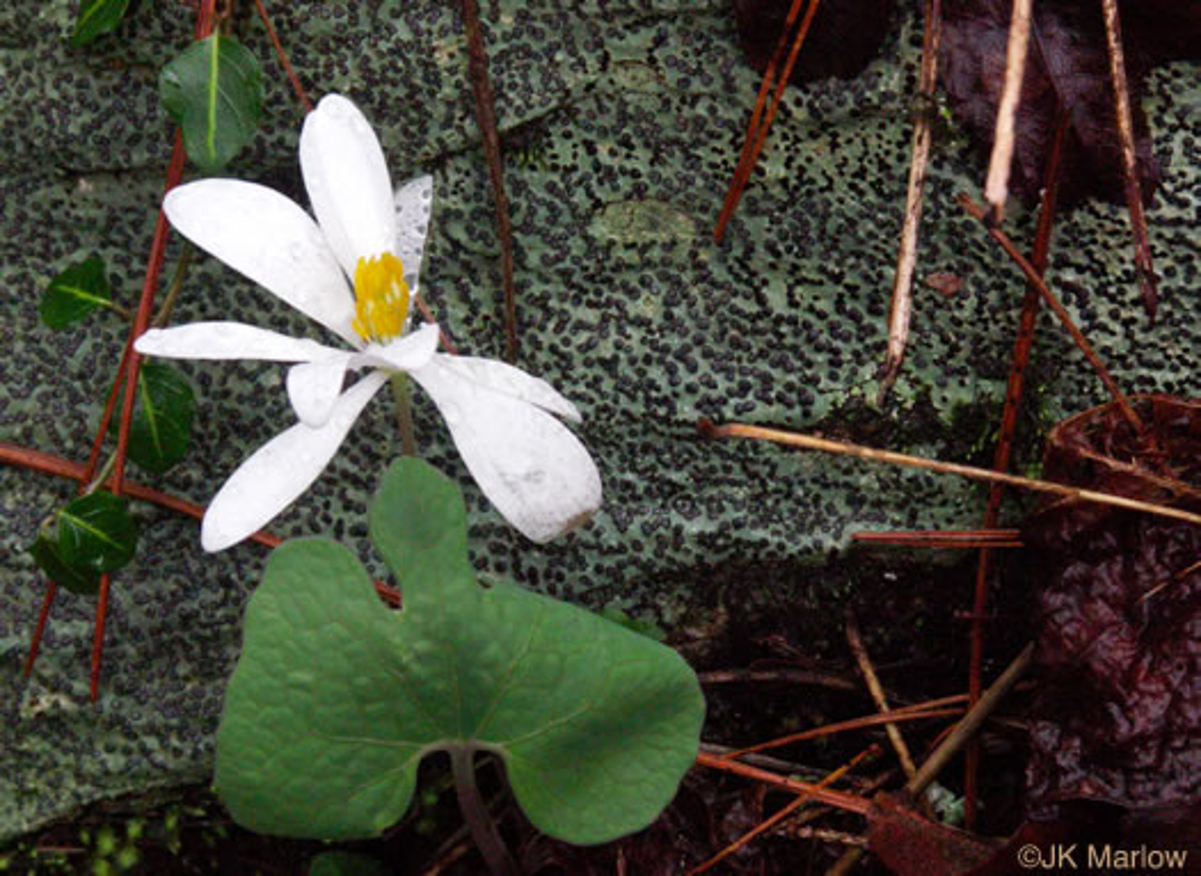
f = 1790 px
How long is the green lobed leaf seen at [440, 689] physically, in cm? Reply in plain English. Best guess, 4.7 cm.
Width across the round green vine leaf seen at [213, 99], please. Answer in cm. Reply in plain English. The round green vine leaf seen at [213, 99]: about 1.1 cm.
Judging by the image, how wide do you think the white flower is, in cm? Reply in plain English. Best guess: 5.0 cm.
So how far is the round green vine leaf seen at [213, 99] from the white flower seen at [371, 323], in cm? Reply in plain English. 3.7 cm or so.
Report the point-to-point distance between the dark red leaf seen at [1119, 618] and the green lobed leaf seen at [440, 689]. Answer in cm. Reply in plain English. Somewhere around 7.5 cm.
